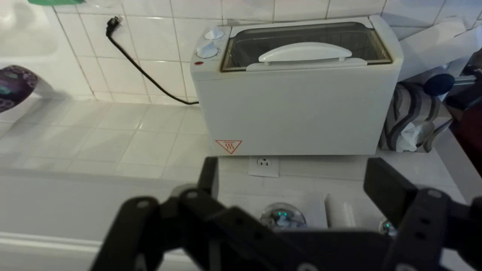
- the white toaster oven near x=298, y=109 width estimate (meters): 0.346
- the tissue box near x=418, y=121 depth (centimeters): 61.0
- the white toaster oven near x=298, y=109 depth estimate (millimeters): 522
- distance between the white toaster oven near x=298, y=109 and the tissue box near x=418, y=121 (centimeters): 29.7
